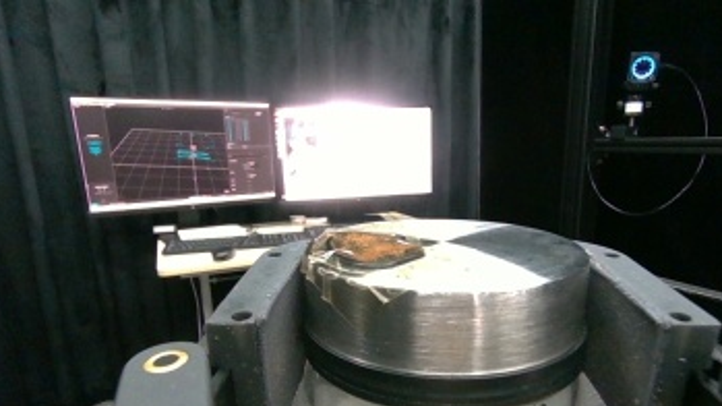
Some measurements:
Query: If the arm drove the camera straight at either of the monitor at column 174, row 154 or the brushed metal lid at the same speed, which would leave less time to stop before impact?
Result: The brushed metal lid.
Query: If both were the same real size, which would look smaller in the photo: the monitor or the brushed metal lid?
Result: The monitor.
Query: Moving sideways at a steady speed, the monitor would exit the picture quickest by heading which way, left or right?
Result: Left.
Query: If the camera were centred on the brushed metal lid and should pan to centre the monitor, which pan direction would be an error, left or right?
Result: Right.
